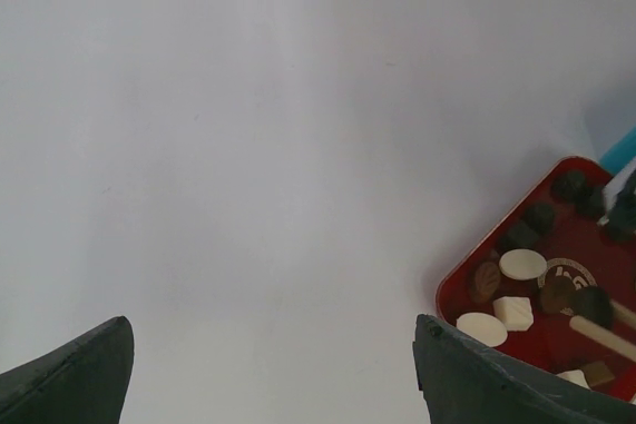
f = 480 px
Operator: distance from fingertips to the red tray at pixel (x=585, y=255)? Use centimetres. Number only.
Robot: 40.6
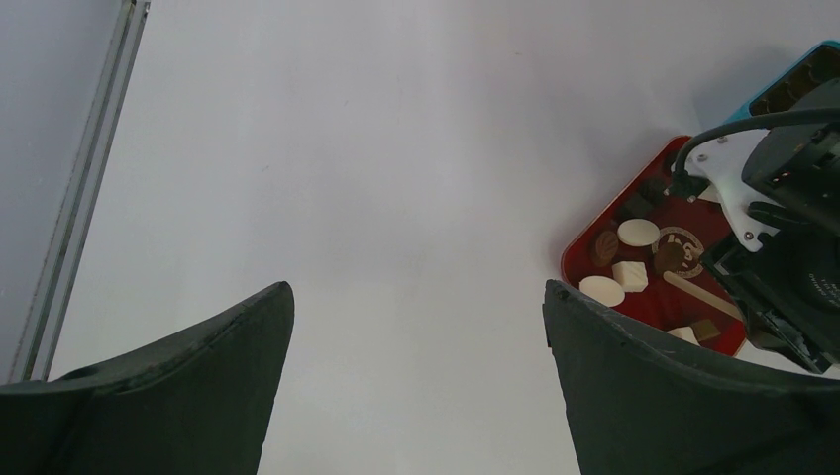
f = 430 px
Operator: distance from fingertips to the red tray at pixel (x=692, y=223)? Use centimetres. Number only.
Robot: 40.3
